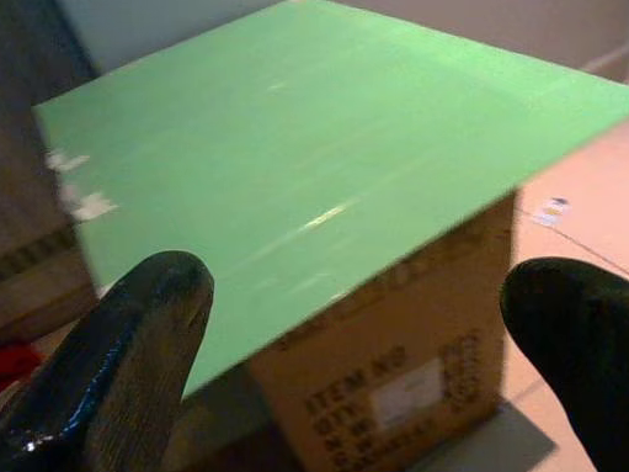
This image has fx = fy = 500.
The spot at pixel (371, 420) has a depth from the camera of 58.3 centimetres.
In the comparison between the spot at pixel (360, 408) and the spot at pixel (460, 192), the closer to the camera is the spot at pixel (460, 192).
From the viewpoint of this photo, the spot at pixel (272, 196) is 39.6 centimetres away.
The camera is separated from the spot at pixel (602, 111) by 36.9 centimetres.
Of the spot at pixel (361, 226) and the spot at pixel (517, 396), the one in front from the camera's view is the spot at pixel (361, 226).
